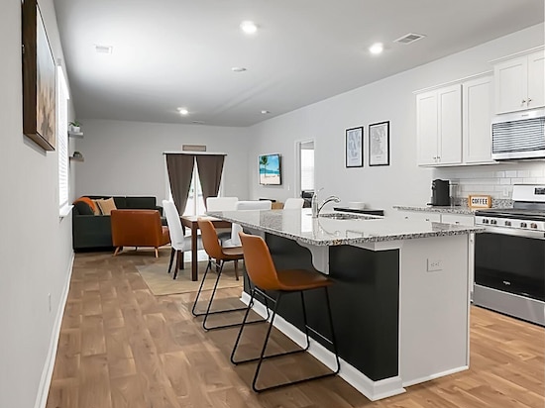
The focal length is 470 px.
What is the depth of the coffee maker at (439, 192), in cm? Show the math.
Opposite edges: (440, 179), (440, 206)
Real span ≈ 30.9 cm
Span in the image = 206 - 179 = 27 px
Distance = focal length * real span / span in the image = 470 * 30.9 / 27 = 537.9 cm
